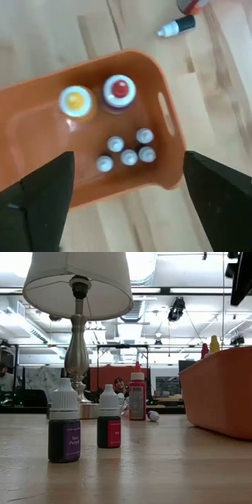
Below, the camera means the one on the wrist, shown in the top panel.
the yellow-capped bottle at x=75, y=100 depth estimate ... 7.5 inches
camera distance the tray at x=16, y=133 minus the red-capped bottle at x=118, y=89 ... 3.5 inches
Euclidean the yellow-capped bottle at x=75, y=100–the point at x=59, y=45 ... 5.4 inches
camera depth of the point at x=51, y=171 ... 3.2 inches
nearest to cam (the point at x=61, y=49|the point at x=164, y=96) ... the point at x=164, y=96
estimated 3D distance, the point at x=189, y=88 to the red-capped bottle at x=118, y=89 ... 5.7 inches
